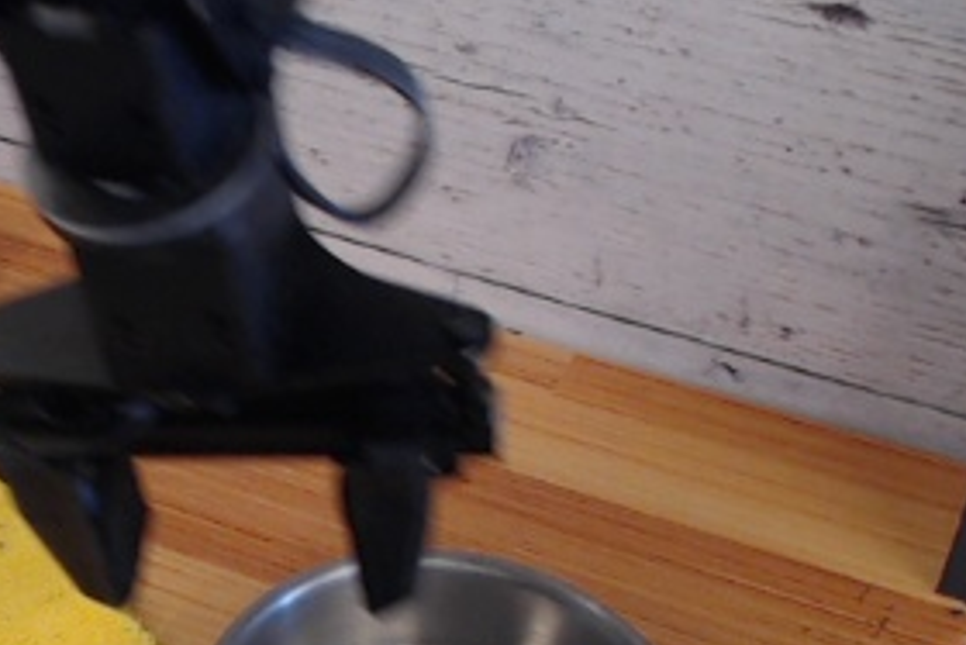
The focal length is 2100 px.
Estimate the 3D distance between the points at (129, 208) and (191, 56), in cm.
2.6
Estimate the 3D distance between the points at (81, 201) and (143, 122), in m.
0.020
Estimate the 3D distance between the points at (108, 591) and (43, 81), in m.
0.126
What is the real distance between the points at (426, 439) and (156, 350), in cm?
5.1
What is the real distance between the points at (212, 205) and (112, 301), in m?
0.033
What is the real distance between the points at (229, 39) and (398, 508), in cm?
10.3
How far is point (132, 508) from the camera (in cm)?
42.6
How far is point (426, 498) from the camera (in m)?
0.375
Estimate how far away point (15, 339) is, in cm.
37.8
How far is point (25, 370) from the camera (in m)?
0.372
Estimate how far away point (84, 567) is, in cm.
40.8
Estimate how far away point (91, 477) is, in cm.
39.8
